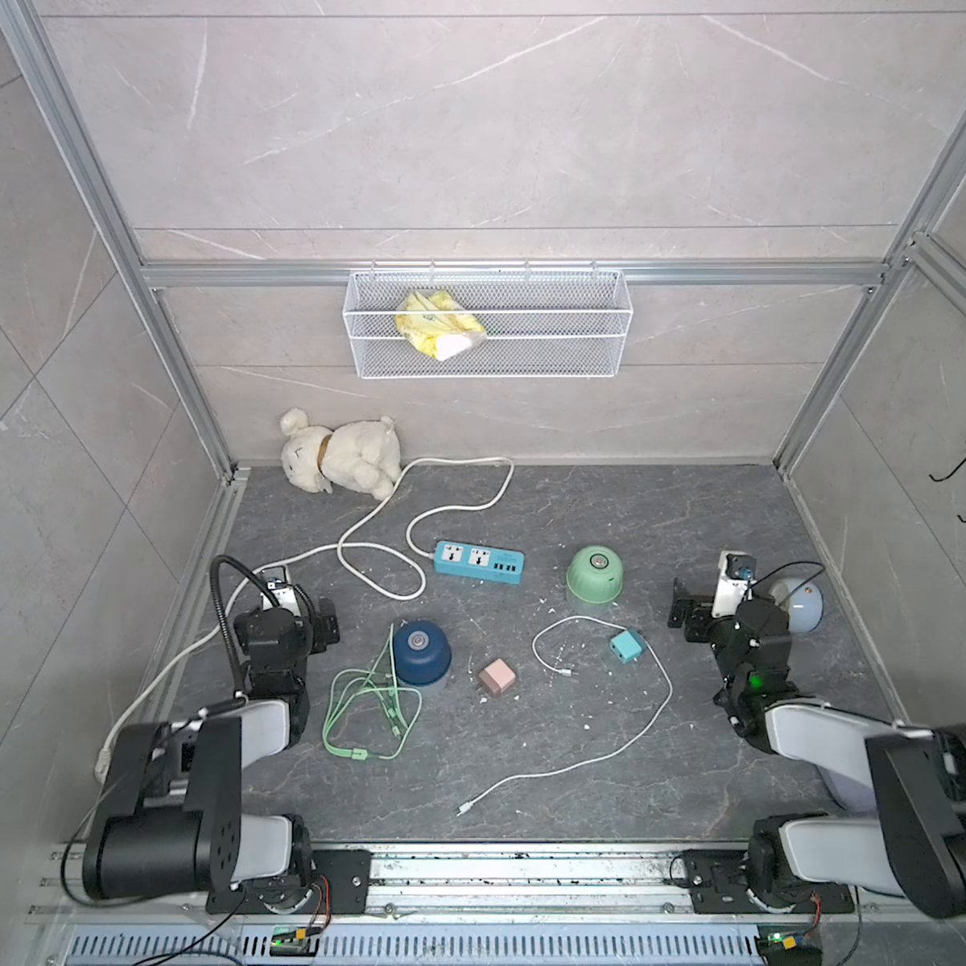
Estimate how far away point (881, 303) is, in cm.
96.3
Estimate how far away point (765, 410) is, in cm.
117.7
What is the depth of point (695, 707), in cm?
90.4
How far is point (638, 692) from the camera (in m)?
0.918
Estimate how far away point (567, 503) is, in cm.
116.7
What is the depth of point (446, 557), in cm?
104.8
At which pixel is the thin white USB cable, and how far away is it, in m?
(658, 662), 0.946 m
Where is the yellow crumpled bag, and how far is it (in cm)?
(437, 323), 86.5 cm
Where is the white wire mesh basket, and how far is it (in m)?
(535, 315), 0.928 m
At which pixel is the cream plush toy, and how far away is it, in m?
(370, 466), 1.107 m
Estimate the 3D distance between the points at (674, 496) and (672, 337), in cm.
31.5
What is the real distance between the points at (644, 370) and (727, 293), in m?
0.187
